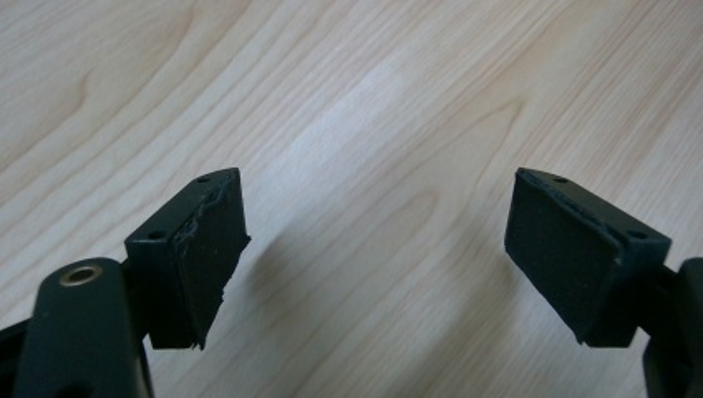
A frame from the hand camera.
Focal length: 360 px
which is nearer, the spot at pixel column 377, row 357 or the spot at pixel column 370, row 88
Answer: the spot at pixel column 377, row 357
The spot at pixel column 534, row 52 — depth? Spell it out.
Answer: fourteen centimetres
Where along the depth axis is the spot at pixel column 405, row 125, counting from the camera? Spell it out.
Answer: thirteen centimetres
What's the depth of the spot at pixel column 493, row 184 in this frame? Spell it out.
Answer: twelve centimetres
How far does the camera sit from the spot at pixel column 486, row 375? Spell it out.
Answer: nine centimetres
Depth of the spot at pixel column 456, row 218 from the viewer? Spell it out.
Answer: eleven centimetres
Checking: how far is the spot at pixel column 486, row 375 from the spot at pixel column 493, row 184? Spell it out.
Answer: six centimetres
